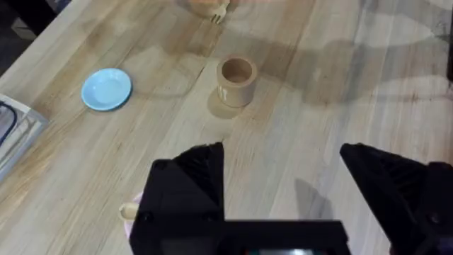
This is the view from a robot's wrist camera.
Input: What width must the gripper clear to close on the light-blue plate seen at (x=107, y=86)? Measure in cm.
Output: It's about 8.0 centimetres across.
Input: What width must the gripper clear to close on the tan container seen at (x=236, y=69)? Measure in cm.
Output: It's about 5.2 centimetres across.
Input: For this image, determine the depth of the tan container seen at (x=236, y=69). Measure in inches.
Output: Roughly 15.3 inches from the viewpoint.
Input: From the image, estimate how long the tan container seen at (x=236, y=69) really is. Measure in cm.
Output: Looks like 7.7 centimetres.
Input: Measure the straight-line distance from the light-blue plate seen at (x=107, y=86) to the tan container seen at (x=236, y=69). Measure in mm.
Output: That's roughly 214 millimetres.
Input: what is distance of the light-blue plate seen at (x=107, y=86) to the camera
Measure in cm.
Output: 42.4 centimetres from the camera.
